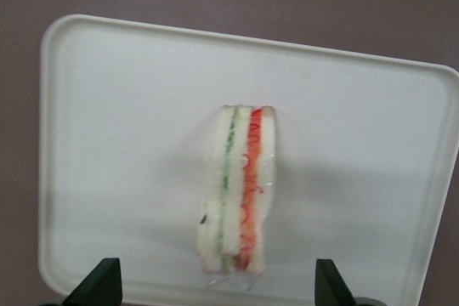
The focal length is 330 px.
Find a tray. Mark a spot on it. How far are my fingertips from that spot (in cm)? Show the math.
Where the fingertips would meet: at (220, 263), depth ≈ 16.3 cm
Tray: at (99, 120), depth ≈ 30.5 cm
Ahead = object depth - fingertip depth = 30.5 - 16.3 = 14.2 cm
Right of the fingertips ≈ -12.3 cm
Down from the fingertips ≈ -8.8 cm
Distance = sqrt(ahead^2 + right^2 + down^2) = sqrt(14.2^2 + (-12.3)^2 + (-8.8)^2) = 20.7 cm
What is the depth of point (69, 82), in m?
0.298
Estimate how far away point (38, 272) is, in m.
0.333
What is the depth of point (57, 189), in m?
0.317
